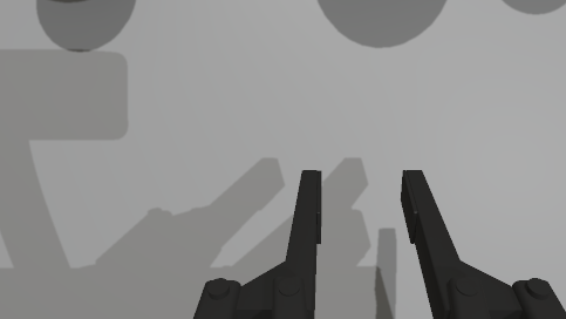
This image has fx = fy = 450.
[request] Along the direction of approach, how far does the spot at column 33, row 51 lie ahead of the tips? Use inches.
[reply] The spot at column 33, row 51: 2.0 inches.
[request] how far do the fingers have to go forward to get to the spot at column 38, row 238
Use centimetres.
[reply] 1.5 centimetres ahead.
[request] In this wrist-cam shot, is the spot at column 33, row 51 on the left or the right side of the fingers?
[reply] Easy: left.
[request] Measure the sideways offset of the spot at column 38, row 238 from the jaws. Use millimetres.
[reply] I'd say 122 millimetres to the left.
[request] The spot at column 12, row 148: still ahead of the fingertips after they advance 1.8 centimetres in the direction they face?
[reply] yes
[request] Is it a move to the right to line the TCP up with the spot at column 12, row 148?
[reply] no
